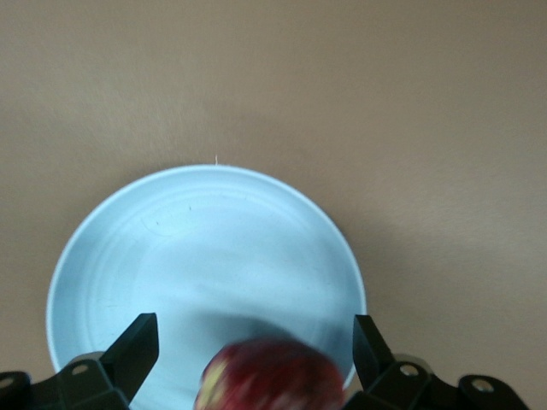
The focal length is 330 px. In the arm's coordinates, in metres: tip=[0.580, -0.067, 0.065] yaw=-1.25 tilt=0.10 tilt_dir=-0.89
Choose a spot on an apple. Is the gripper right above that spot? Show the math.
Apple: at (269, 377)
Where the gripper would land: (252, 294)
Error right in the picture ≈ 0.008 m
Error up in the picture ≈ -0.031 m
Picture right, in the arm's axes = (cos(yaw), sin(yaw)) = (cos(-1.25), sin(-1.25)) = (0.315, -0.949)
Picture up, in the arm's axes = (-sin(yaw), cos(yaw)) = (0.949, 0.315)
Move = error right · picture right + error up · picture up = 0.008 · (0.315, -0.949) + (-0.031) · (0.949, 0.315) = (-0.027, -0.017) m
Goal = tip + move = (0.580, -0.067) + (-0.027, -0.017) = (0.553, -0.084) m
Length of the move = √((-0.027)² + (-0.017)²) = 0.032 m
Lined up (within 0.02 m)? 0.032 ≥ 0.02, so no
